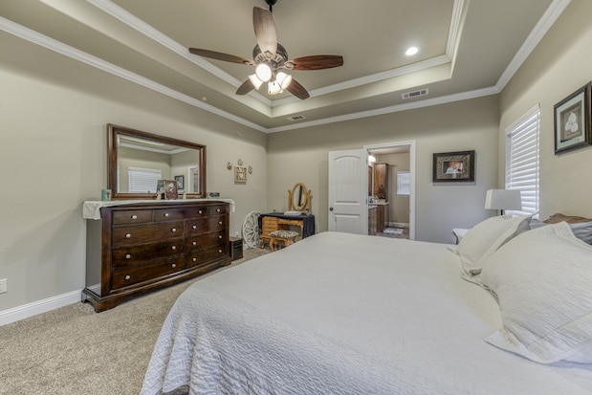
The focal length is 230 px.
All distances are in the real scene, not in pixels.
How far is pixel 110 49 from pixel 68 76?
1.75 ft

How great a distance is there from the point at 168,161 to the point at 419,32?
3.64 m

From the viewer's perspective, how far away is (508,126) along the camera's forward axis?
2.90 metres

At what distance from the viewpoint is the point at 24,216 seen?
7.40ft

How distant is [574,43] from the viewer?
1.67m

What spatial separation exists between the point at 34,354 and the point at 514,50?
508cm

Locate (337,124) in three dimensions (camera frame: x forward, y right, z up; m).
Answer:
(4.59, 0.82, 1.45)

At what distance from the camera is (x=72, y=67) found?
99.2 inches

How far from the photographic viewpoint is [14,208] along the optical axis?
2.20m

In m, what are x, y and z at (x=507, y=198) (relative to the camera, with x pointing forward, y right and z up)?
(2.42, 2.23, -0.01)

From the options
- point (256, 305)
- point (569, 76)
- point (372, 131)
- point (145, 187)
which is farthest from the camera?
point (372, 131)

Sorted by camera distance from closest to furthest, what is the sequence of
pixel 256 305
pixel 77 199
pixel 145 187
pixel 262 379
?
pixel 262 379, pixel 256 305, pixel 77 199, pixel 145 187

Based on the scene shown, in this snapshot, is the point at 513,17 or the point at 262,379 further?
the point at 513,17

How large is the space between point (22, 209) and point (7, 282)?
672mm

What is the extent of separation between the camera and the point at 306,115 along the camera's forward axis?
448cm

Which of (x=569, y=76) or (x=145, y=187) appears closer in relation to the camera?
(x=569, y=76)

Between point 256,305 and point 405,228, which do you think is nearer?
point 256,305

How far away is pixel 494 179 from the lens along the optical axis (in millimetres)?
3348

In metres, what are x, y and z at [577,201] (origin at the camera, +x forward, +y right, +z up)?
(1.67, 2.05, -0.03)

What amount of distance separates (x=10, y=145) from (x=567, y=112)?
15.5 ft

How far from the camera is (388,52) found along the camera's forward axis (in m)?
2.99

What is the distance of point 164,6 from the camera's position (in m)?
2.29

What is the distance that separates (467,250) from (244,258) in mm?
3339
